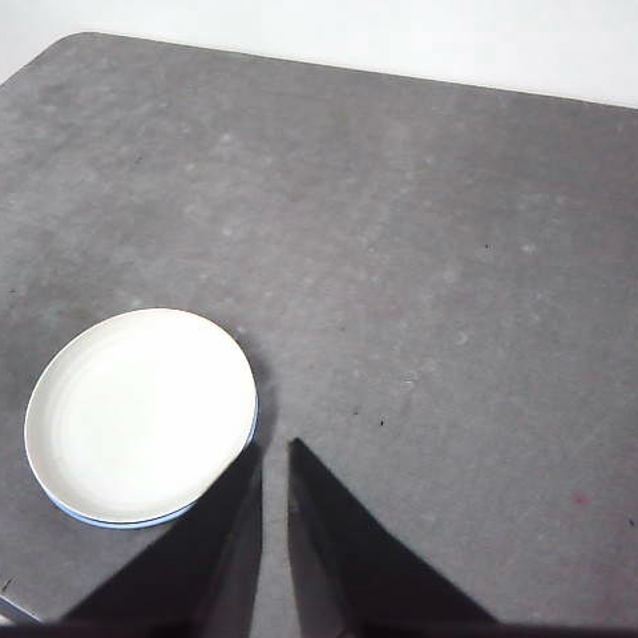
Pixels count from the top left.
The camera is 479 mm above the tabletop.
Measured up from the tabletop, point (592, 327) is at 0 mm.
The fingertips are 363 mm off the tabletop.
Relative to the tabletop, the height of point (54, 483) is 16 mm.
